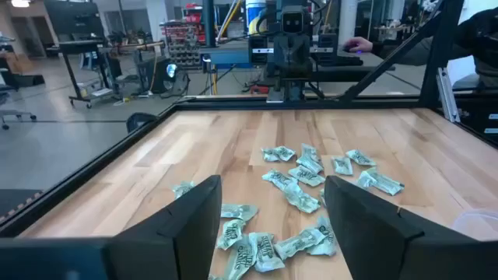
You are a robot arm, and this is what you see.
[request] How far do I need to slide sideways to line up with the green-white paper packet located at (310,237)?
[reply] 53 millimetres to the right
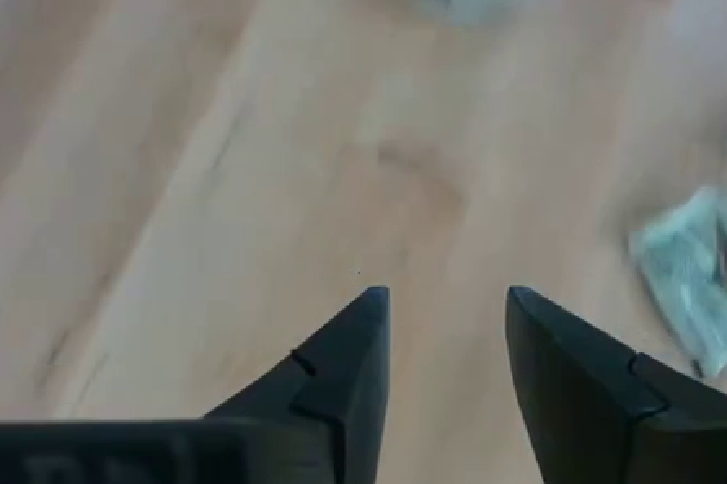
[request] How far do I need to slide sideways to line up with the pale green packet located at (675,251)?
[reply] 75 millimetres to the right
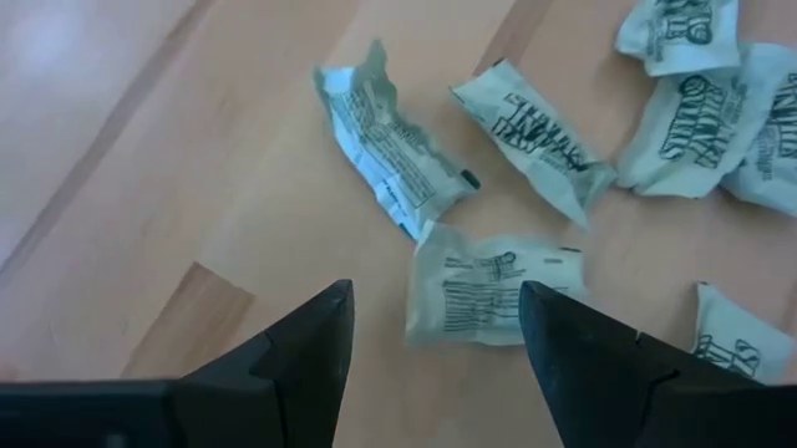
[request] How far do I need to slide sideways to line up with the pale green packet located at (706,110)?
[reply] 83 millimetres to the right
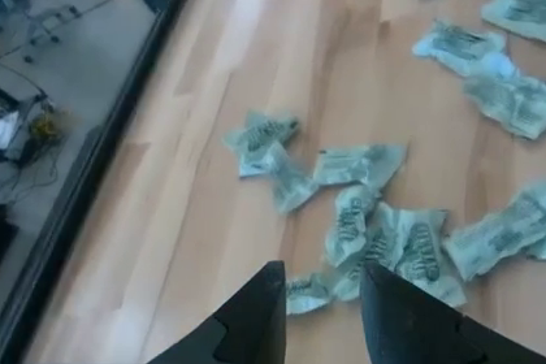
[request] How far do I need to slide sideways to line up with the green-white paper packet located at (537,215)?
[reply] 101 millimetres to the right
